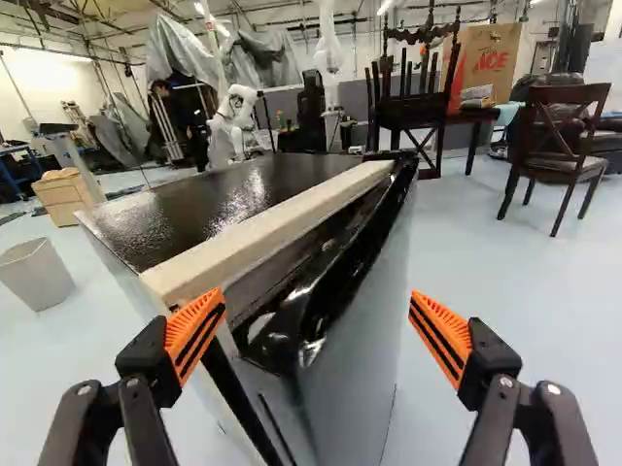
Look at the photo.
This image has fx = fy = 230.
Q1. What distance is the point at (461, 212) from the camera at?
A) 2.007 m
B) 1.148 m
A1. A

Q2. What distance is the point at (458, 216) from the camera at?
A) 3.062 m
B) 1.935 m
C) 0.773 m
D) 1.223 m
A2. B

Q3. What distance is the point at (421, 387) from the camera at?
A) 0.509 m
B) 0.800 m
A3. B

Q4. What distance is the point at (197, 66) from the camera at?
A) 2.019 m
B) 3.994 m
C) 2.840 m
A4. B

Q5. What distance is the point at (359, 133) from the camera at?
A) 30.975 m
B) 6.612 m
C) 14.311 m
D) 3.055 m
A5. D

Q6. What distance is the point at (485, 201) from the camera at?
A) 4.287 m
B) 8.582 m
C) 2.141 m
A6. C

